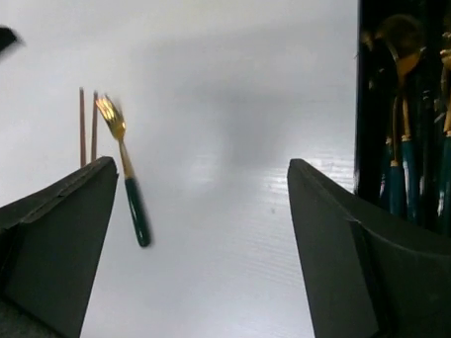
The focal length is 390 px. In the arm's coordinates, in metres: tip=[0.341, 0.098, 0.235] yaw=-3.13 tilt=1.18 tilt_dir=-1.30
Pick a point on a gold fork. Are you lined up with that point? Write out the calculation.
Gold fork: pixel (111, 113)
Spot straight below the gripper: (348, 189)
Error right in the image ≈ -0.284 m
Error up in the image ≈ 0.102 m
Image right, in the arm's axes = (cos(yaw), sin(yaw)) = (cos(-3.13), sin(-3.13)) = (-1.000, -0.012)
Image up, in the arm's axes = (-sin(yaw), cos(yaw)) = (0.012, -1.000)
Move = error right * image right + error up * image up = -0.284 * (-1.000, -0.012) + 0.102 * (0.012, -1.000) = (0.285, -0.099) m
New position = tip + move = (0.341, 0.098) + (0.285, -0.099) = (0.626, -0.001) m
Length of the move = sqrt(0.285^2 + (-0.099)^2) = 0.302 m
Lined up (within 0.02 m)? 0.302 >= 0.02, so no
